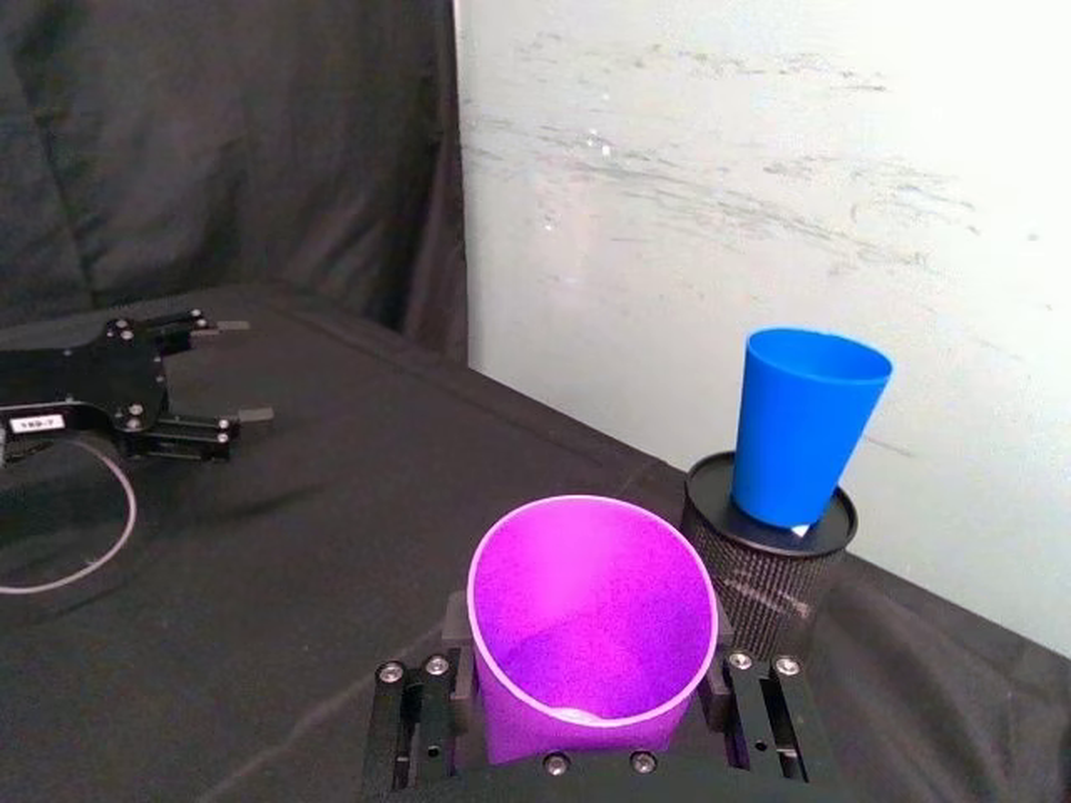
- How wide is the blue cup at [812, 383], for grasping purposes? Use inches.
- 2.1 in
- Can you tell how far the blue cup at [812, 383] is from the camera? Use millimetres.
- 272 mm
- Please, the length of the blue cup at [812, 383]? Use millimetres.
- 94 mm
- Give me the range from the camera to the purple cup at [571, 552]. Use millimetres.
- 166 mm
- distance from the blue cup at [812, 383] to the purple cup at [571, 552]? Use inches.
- 6.1 in
